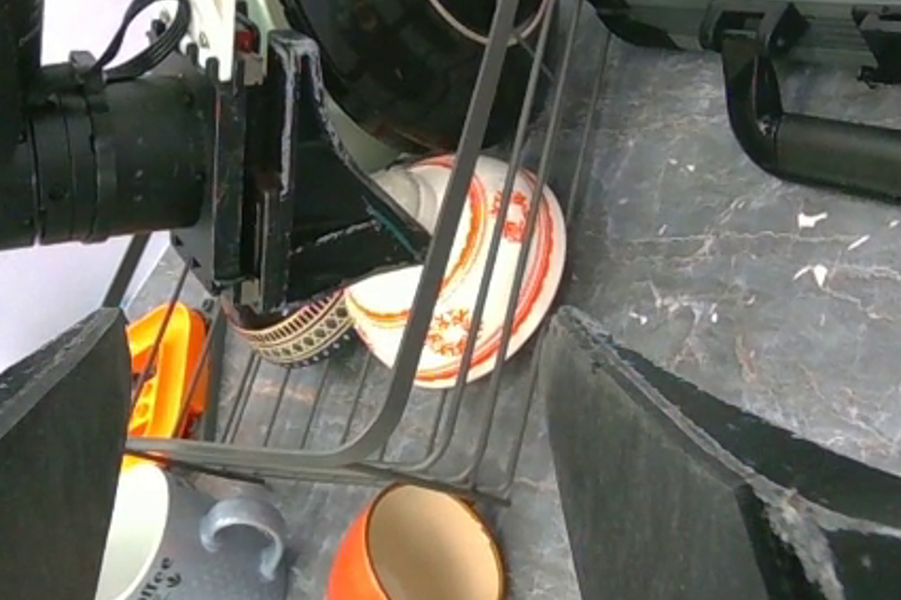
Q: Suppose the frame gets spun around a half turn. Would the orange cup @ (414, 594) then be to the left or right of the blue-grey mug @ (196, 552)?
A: left
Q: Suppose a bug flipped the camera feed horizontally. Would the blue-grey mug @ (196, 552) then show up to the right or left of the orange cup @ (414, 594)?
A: right
